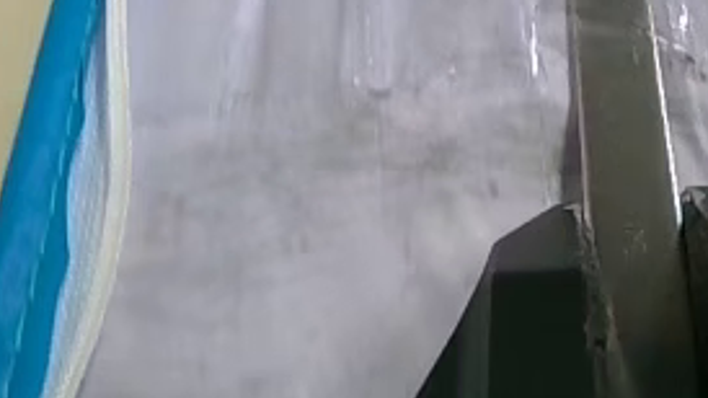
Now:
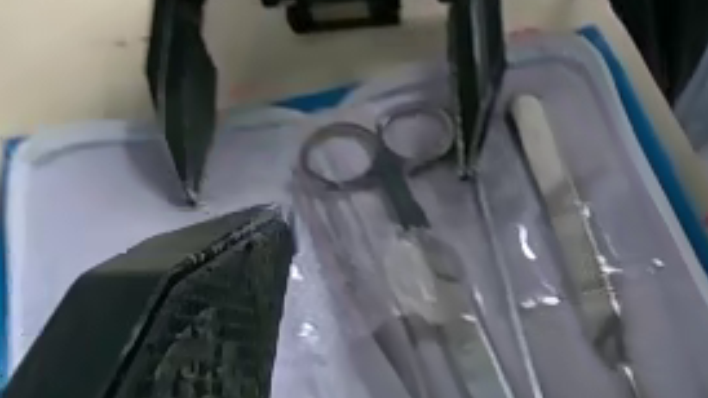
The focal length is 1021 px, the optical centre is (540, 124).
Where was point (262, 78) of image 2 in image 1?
out of view
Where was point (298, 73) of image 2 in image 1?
out of view
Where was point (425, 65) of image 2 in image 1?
out of view
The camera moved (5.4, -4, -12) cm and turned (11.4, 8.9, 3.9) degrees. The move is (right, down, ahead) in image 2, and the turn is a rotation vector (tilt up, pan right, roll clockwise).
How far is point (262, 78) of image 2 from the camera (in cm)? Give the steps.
In image 1: out of view, so can't triangulate
Depth by eye ≈ 32.5 cm
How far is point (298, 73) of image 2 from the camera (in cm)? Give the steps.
In image 1: out of view, so can't triangulate
Depth by eye ≈ 32.6 cm
